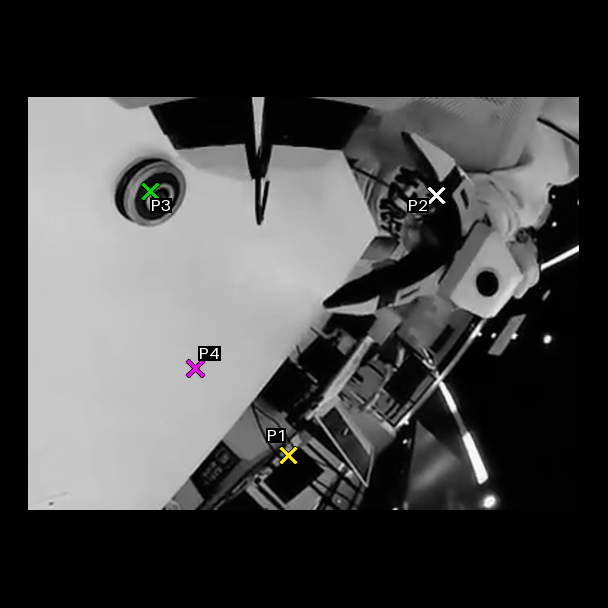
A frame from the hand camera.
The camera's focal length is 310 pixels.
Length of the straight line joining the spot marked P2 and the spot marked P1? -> 2729 mm
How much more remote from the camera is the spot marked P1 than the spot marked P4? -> 2162 mm
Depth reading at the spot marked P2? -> 226 mm
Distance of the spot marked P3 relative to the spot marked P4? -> 273 mm
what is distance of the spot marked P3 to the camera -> 152 mm
